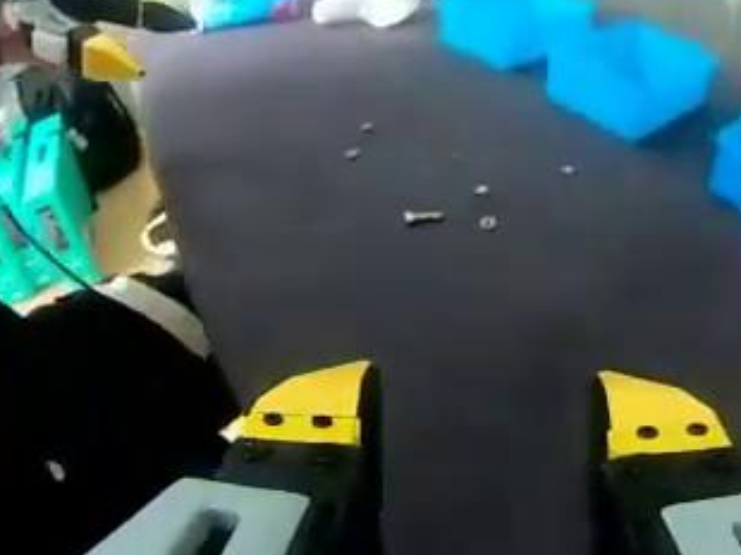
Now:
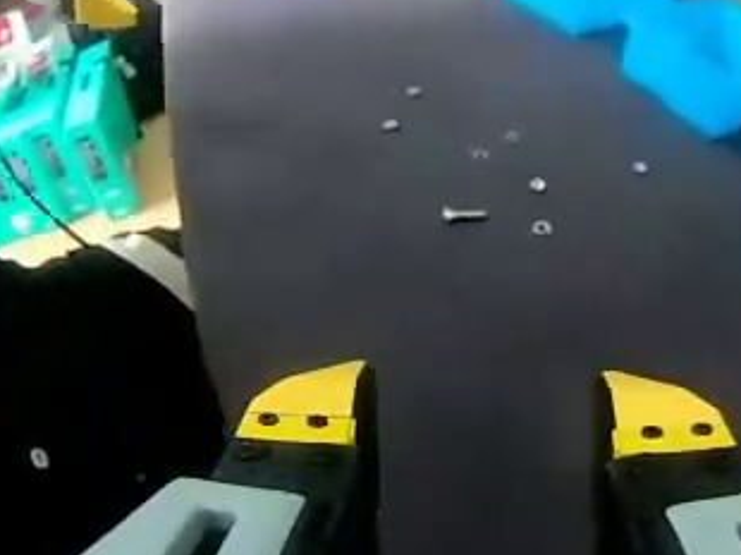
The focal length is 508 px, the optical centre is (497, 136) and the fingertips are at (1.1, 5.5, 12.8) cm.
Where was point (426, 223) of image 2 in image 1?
[391, 230]
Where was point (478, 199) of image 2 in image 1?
[433, 206]
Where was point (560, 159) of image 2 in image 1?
[500, 169]
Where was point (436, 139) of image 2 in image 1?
[391, 163]
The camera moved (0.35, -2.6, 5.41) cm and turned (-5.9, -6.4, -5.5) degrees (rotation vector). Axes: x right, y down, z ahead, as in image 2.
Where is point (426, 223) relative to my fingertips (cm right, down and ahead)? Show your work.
Match in image 1: (391, 230)
Lens distortion: small
With the camera's turn undone = (391, 230) rotated by (5.9, 6.4, 5.5) degrees = (444, 168)
Disparity in y = 168 - 223 = -55 px
Pixels from centre = 168 - 136 = 32 px
Depth = (focal length * move down - pixels from centre * move ahead) / disparity = (508 * (-2.6) - 32 * 5.41) / (-55) = (-1320.8 - 173.12) / (-55) = -1493.92 / (-55) = 27.2 cm
Right of the camera = (x - centre x) * depth / focal length = (426 - 497) * 27.2 / 508 = -3.8 cm
Down from the camera = (y - centre y) * depth / focal length = (223 - 136) * 27.2 / 508 = 4.7 cm
From the fingertips = (right, down, depth) - fingertips = (-3.8, 4.7, 27.2) - (1.1, 5.5, 12.8) = (-4.9, -0.8, 14.4) cm
Between the fingers? no
